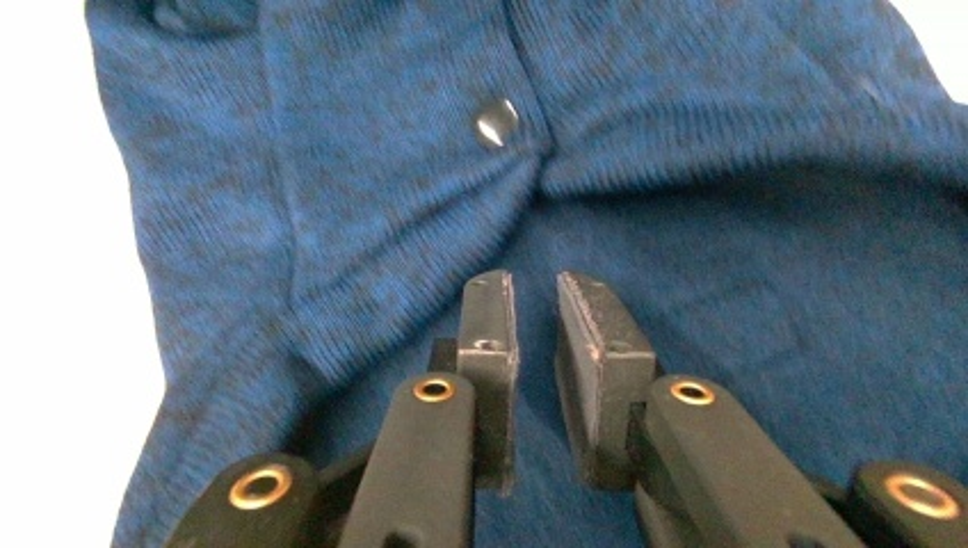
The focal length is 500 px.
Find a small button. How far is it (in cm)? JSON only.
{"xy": [496, 124], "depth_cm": 11.0}
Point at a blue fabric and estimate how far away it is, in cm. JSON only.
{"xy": [727, 170], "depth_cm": 9.2}
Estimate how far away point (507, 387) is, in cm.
7.2
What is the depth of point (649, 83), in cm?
10.1
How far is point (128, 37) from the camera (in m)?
0.15
